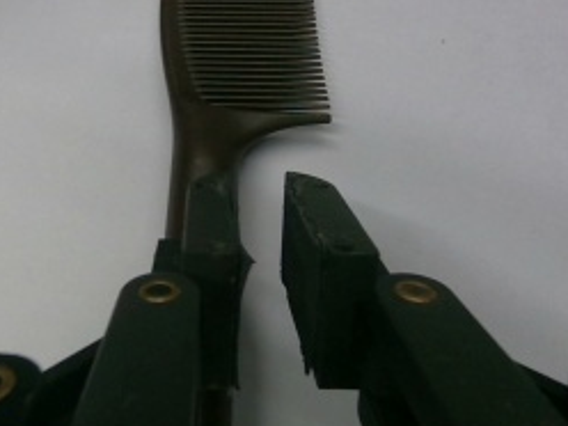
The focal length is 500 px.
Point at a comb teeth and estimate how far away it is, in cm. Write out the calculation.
Pixel: (246, 17)
Opposite edges: (176, 18), (313, 6)
Apparent size = √((313 - 176)² + (18 - 6)²) = 138 px
Real size ≈ 4.6 cm
Depth = focal length × real size / apparent size = 500 × 4.6 / 138 = 16.7 cm
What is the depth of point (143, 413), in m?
0.050
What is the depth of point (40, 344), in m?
0.130
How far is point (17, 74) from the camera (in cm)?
16.9
